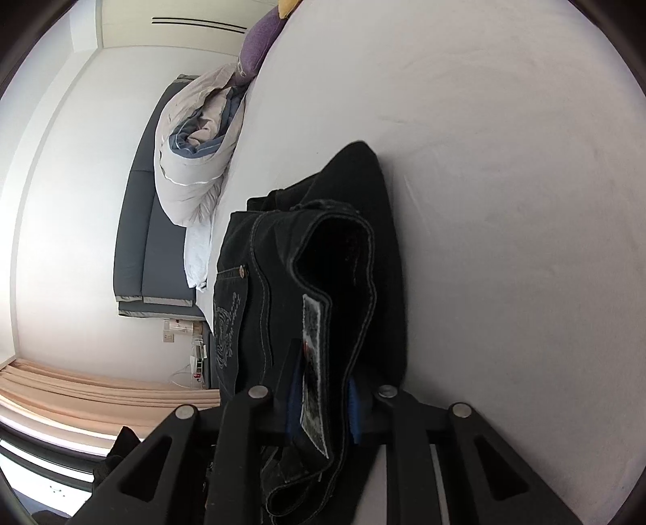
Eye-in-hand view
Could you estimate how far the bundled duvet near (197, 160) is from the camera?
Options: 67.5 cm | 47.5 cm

67.5 cm

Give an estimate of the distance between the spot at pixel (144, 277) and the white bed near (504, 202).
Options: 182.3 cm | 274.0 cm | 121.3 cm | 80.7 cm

182.3 cm

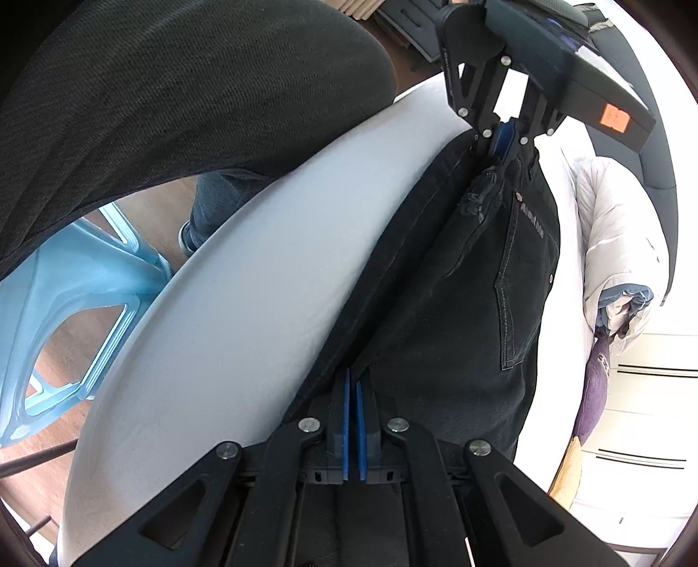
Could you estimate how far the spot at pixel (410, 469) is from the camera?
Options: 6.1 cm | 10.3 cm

6.1 cm

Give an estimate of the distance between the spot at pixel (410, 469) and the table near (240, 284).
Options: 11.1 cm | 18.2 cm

11.1 cm

